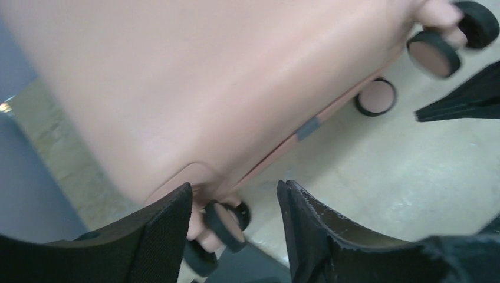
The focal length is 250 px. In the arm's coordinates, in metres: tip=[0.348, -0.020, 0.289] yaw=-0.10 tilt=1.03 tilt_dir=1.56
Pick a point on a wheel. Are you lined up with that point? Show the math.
Wheel: at (227, 221)
Going straight down, the gripper lands at: (270, 189)
Gap right in the image ≈ -0.029 m
Gap up in the image ≈ -0.032 m
Image right, in the arm's axes = (cos(yaw), sin(yaw)) = (cos(-0.10), sin(-0.10)) = (0.995, -0.100)
Image up, in the arm's axes = (-sin(yaw), cos(yaw)) = (0.100, 0.995)
Move = gap right * image right + gap up * image up = -0.029 * (0.995, -0.100) + (-0.032) * (0.100, 0.995) = (-0.032, -0.029) m
Target = tip + move = (0.348, -0.020) + (-0.032, -0.029) = (0.316, -0.049) m
Distance to move = sqrt((-0.032)^2 + (-0.029)^2) = 0.043 m
Lined up (within 0.02 m)? 0.043 >= 0.02, so no
